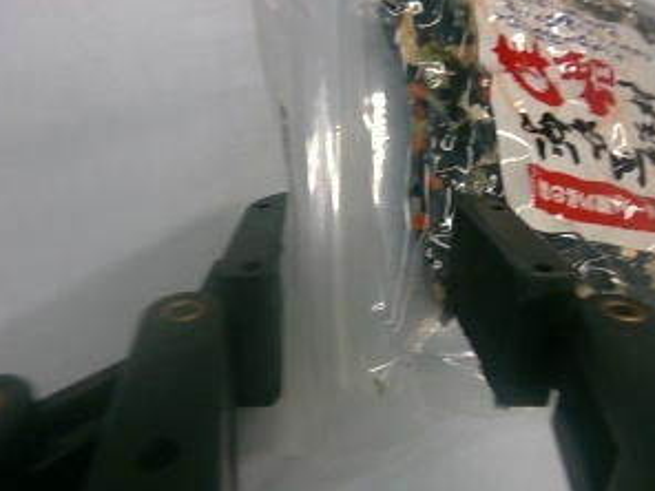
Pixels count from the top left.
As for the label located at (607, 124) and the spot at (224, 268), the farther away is the label located at (607, 124).
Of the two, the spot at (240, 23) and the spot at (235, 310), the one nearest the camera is the spot at (235, 310).
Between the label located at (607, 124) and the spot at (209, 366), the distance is 14 centimetres.
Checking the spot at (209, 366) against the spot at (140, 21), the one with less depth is the spot at (209, 366).
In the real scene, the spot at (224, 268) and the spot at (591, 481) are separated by 6 centimetres, point to point.
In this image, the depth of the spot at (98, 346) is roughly 9 centimetres.
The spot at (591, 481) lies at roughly 6 centimetres from the camera.
